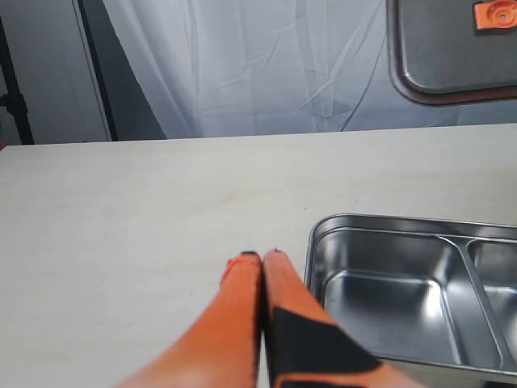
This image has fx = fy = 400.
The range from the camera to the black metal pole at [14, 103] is 0.920 meters.
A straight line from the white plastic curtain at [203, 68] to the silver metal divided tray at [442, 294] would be 0.546 meters long.
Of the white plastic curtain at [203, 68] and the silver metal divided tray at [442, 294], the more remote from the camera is the white plastic curtain.
